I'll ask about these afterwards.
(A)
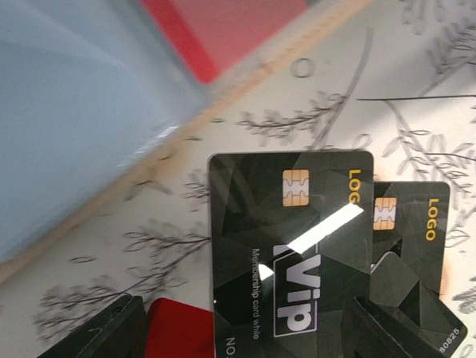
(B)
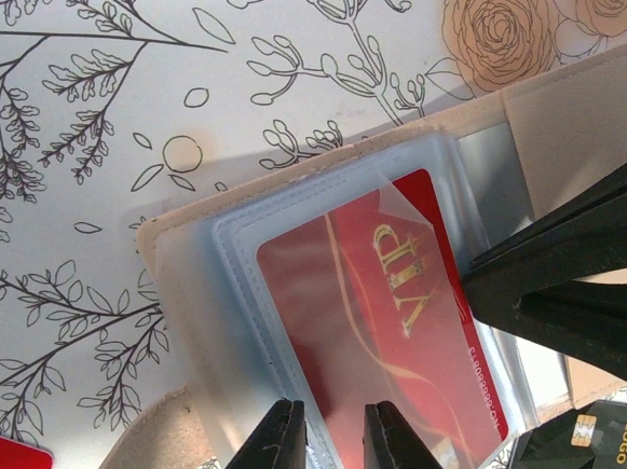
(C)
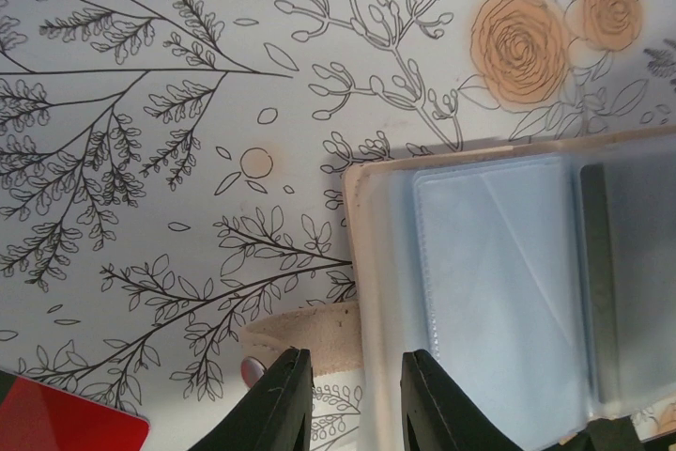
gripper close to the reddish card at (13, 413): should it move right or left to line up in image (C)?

Left.

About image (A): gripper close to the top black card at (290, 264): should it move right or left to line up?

Right.

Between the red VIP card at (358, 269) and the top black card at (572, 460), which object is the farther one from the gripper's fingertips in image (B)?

The top black card.

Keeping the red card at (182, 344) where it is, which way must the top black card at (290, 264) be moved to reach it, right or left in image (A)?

Left.

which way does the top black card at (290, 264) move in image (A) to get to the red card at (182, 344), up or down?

Down.

